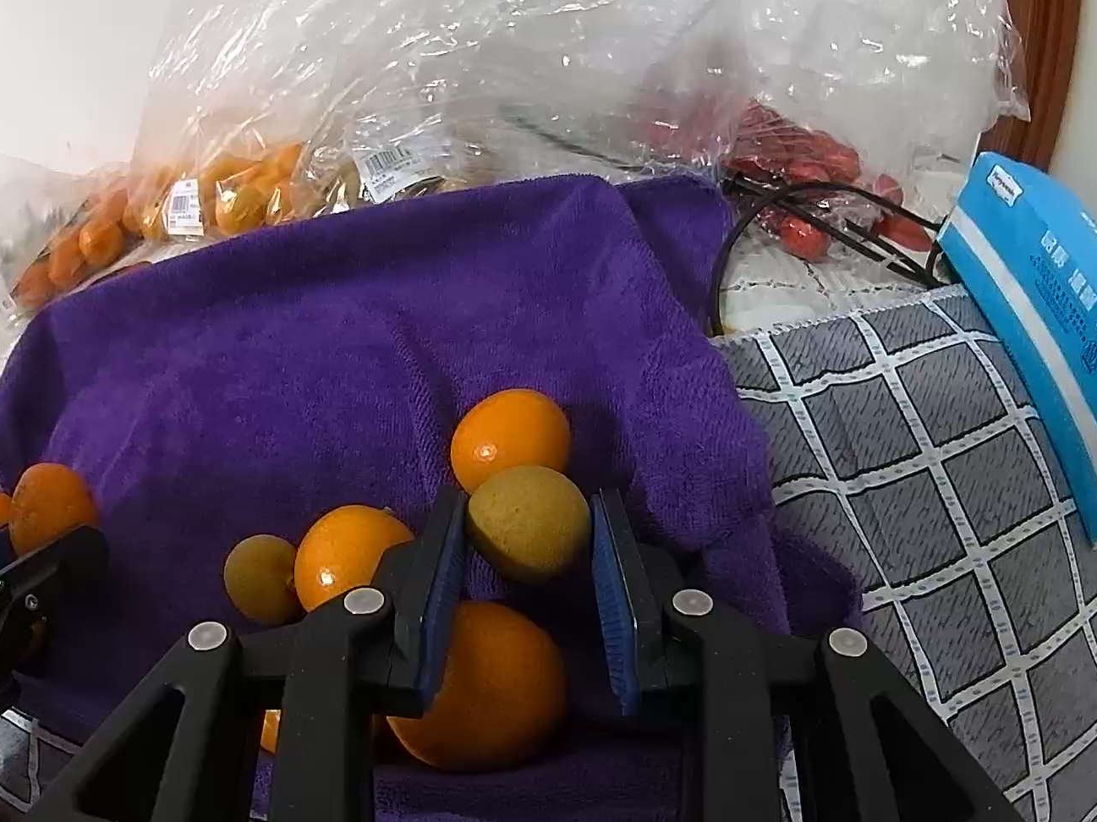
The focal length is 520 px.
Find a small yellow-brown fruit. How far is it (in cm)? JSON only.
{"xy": [525, 518], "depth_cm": 10.5}
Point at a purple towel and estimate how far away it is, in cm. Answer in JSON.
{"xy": [262, 380], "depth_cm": 19.1}
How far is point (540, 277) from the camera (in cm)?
20.0
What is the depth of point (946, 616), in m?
0.101
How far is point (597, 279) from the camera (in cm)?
17.8
